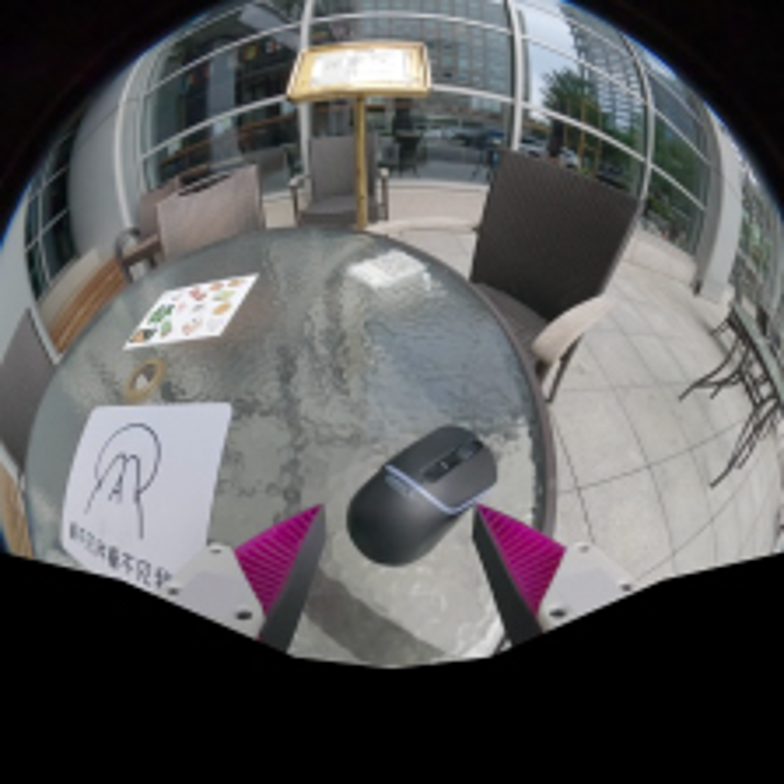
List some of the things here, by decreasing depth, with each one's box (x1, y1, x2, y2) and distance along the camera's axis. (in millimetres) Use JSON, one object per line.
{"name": "dark wicker chair", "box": [290, 136, 388, 228], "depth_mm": 1948}
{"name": "dark wicker chair", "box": [158, 164, 266, 259], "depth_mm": 935}
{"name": "dark wicker chair", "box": [469, 150, 640, 402], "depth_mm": 769}
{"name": "sticker sheet", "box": [126, 276, 256, 350], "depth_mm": 377}
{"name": "tape roll", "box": [122, 360, 168, 402], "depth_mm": 296}
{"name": "black computer mouse", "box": [346, 427, 497, 567], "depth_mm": 175}

